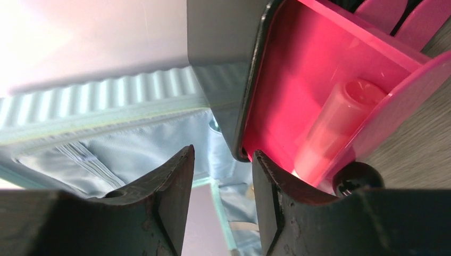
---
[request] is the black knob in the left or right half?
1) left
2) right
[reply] 2) right
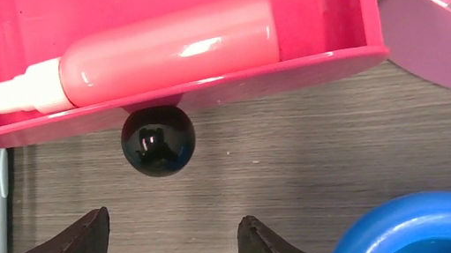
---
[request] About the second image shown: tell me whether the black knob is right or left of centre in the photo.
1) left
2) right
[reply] 1) left
